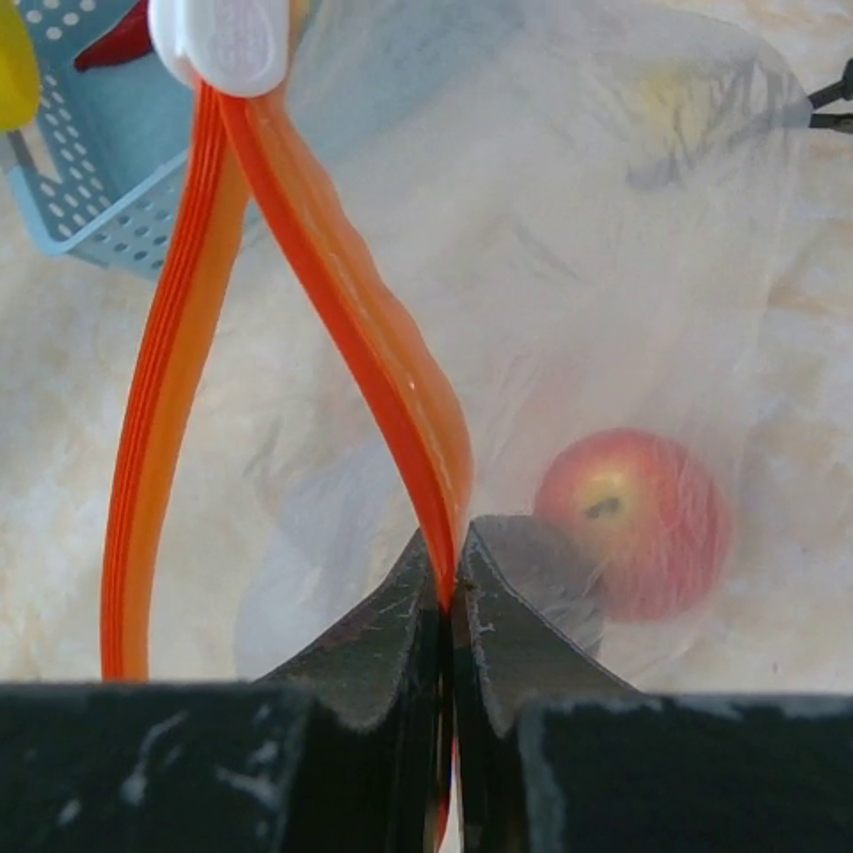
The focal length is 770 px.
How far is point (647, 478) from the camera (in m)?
0.369
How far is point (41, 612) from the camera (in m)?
0.464
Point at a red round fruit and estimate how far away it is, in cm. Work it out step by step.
Pixel: (628, 493)
Opposite edges: (581, 440), (699, 597)
Span in pixels = sqrt((699 - 581)^2 + (597 - 440)^2) = 196 px
Physical span ≈ 9.3 cm
Distance = focal length * physical span / span in pixels = 770 * 9.3 / 196 = 36.5 cm
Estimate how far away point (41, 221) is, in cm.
39.3
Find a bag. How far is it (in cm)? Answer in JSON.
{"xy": [555, 137], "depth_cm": 41.1}
